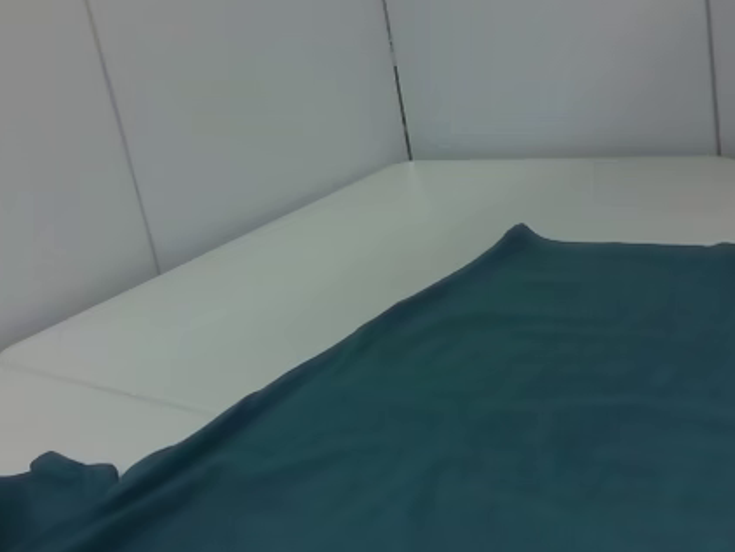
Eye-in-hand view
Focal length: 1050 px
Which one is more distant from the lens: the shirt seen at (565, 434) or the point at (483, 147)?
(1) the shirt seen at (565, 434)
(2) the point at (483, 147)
2
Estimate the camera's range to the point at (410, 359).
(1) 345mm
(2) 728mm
2
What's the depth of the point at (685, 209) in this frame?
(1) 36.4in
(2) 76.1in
1
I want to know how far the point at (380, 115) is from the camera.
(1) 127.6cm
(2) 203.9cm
1
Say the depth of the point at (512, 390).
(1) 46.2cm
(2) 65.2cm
2
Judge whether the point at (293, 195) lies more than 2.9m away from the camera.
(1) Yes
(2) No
2
